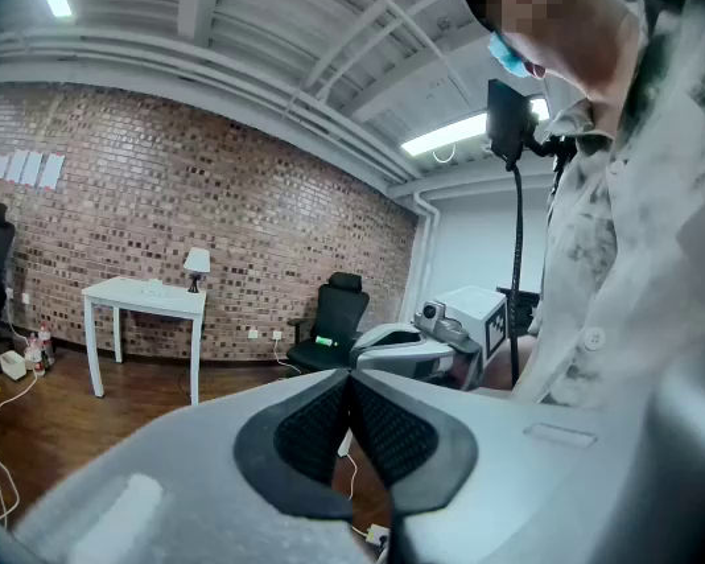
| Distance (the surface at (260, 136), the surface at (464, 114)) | 1.70 m. |
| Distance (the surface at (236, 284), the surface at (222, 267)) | 0.18 m. |
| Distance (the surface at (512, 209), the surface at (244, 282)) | 2.57 m. |
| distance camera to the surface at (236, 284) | 1.43 m. |
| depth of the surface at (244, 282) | 1.46 m. |
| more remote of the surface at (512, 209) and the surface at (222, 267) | The surface at (512, 209). |
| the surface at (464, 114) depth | 1.24 m. |
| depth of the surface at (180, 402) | 0.92 m. |
